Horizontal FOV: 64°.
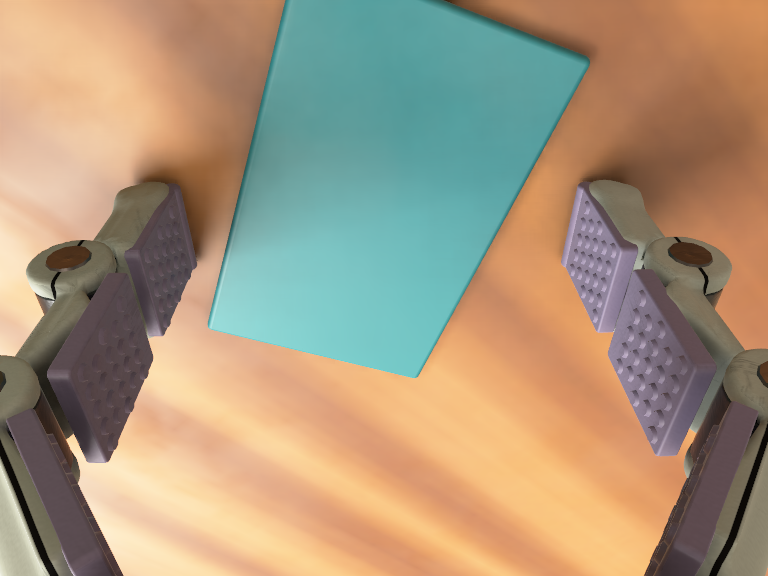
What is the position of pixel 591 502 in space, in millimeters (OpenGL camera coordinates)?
(74, -76, -218)

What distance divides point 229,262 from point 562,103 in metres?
0.08

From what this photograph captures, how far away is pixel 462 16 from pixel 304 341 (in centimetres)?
8.9

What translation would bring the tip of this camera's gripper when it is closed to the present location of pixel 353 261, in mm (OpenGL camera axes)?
(-7, -4, -9)

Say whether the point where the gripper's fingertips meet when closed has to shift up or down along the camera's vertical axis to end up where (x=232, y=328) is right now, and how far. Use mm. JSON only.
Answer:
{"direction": "down", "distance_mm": 21}

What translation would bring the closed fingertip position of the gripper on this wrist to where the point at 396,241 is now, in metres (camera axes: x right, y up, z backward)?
(0.004, 0.000, -0.006)

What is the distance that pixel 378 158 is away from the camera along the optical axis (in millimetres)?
132

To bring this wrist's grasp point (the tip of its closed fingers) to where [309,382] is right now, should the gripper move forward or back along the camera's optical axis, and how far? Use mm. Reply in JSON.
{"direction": "forward", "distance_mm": 39}

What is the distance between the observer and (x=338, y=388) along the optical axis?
0.18 metres

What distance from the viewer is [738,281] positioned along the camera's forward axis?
0.521 feet

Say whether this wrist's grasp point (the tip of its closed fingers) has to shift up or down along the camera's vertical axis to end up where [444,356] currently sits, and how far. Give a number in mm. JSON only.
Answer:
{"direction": "down", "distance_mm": 30}

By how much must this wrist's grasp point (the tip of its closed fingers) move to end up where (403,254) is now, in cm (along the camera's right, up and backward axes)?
(0.6, -0.3, -0.8)

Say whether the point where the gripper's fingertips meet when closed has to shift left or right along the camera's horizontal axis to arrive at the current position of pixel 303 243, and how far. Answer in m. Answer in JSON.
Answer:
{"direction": "left", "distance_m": 0.018}

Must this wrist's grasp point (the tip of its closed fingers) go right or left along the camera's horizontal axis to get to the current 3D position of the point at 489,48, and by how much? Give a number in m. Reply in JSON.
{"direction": "right", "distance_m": 0.021}

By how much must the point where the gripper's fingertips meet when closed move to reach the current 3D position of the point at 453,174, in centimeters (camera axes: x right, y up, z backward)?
(1.6, 1.4, 0.4)

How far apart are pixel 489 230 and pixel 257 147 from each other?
0.06 metres

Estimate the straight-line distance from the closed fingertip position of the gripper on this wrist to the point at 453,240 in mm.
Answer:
18

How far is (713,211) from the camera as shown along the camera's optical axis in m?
0.15

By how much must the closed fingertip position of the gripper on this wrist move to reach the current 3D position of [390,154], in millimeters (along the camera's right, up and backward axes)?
(2, 18, 8)

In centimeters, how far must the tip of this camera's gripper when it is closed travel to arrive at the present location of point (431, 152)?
2.3
